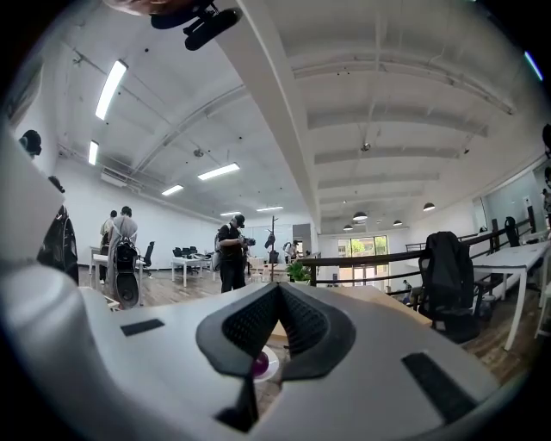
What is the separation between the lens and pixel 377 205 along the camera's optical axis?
17.818 feet

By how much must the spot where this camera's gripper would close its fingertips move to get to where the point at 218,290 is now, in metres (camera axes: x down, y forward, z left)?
(1.756, 2.740, 1.509)

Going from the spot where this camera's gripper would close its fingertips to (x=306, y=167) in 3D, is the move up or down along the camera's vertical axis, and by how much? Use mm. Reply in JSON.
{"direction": "up", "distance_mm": 707}

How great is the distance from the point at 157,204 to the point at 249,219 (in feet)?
13.954

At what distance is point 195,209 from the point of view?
5641 millimetres

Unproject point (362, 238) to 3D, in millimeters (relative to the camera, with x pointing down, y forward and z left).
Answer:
(936, 5543, -3942)

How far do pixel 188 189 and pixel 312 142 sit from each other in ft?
17.278

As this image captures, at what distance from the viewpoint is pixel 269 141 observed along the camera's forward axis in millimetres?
2933

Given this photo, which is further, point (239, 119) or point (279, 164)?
point (279, 164)

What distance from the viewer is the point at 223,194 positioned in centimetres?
570.5

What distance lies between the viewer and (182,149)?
2803 millimetres

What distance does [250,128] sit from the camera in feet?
8.242

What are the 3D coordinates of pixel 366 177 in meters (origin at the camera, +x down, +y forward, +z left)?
(-1.528, 4.256, -3.288)

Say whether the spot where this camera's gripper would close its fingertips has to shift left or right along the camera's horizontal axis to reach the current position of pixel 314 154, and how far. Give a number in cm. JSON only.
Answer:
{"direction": "right", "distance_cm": 104.7}

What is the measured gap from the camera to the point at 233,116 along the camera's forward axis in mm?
2161

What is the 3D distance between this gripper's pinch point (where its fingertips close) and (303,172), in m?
1.750

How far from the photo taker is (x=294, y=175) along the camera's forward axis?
174.7 centimetres

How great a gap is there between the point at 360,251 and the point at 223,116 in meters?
6.892

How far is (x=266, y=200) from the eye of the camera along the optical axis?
6.364 metres

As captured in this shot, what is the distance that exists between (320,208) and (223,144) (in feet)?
16.230

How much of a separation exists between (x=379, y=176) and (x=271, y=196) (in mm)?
4642

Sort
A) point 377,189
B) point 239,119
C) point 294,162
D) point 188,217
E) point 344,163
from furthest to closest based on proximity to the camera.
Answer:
1. point 188,217
2. point 377,189
3. point 344,163
4. point 239,119
5. point 294,162

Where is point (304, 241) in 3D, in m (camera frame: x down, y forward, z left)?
(1.021, 5.625, -1.122)

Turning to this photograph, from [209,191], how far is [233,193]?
1.098m

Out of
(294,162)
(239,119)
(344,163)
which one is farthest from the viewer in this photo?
(344,163)

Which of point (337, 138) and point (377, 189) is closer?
point (337, 138)

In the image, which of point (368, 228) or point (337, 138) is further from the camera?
point (368, 228)
